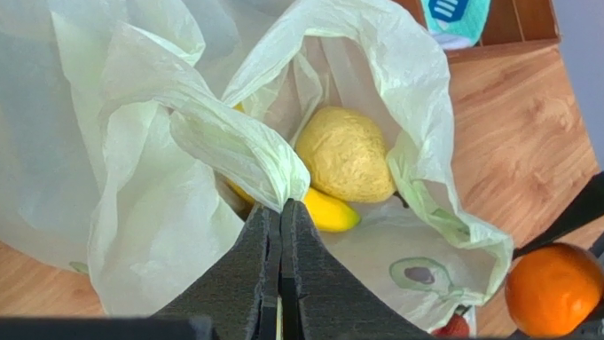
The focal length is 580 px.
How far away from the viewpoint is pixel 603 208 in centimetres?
38.1

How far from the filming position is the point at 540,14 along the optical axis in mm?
695

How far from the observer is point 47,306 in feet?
1.18

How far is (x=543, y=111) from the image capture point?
0.75 m

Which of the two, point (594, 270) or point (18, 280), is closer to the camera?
point (18, 280)

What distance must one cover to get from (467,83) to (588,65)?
290 mm

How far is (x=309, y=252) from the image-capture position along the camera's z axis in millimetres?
110

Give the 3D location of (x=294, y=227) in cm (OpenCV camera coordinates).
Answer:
(-0.2, 1.2, 12.5)

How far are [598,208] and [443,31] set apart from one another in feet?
0.88

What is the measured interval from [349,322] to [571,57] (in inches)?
34.49

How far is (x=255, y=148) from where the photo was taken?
148 millimetres

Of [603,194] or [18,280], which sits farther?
[603,194]

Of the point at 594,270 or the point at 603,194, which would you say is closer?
the point at 603,194

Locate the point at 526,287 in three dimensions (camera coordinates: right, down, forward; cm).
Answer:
(16.5, 8.6, 43.3)

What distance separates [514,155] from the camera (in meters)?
0.70

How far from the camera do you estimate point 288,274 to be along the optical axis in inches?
3.94

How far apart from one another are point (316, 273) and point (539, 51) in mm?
753
